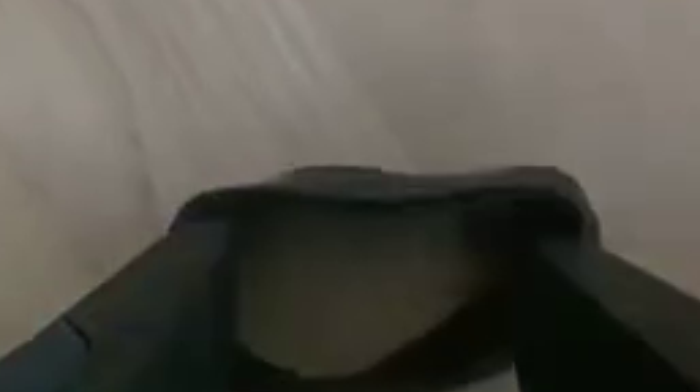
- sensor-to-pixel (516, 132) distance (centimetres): 12.2
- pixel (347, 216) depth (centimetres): 11.6
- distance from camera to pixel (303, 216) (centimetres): 11.7
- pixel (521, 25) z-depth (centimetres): 12.1
